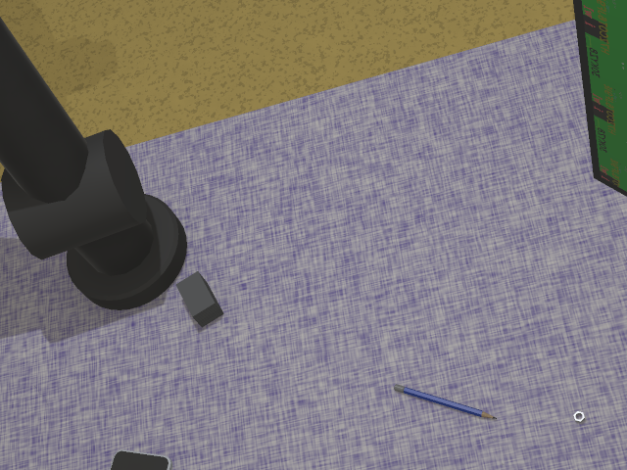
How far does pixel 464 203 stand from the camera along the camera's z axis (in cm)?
123.4

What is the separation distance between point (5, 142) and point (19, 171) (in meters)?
0.045

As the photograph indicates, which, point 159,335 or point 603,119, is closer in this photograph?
point 603,119

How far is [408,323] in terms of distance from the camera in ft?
3.879

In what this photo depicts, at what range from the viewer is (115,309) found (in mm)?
1291

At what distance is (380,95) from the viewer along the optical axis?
1.339 meters

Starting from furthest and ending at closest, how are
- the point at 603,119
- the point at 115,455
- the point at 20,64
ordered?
the point at 115,455
the point at 20,64
the point at 603,119

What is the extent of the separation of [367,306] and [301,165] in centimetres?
21.3

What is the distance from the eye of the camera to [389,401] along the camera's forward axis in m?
1.145

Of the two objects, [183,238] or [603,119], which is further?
[183,238]

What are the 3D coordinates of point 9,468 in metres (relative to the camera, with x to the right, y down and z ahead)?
(-0.342, 0.262, 1.233)

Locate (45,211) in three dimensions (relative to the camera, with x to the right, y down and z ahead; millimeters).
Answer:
(-281, -24, 1149)

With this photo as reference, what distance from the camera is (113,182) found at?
1139 millimetres

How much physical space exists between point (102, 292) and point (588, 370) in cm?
55.1

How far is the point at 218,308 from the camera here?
1239 mm

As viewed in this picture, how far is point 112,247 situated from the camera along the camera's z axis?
122.7cm

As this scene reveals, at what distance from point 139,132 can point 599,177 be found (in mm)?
1737
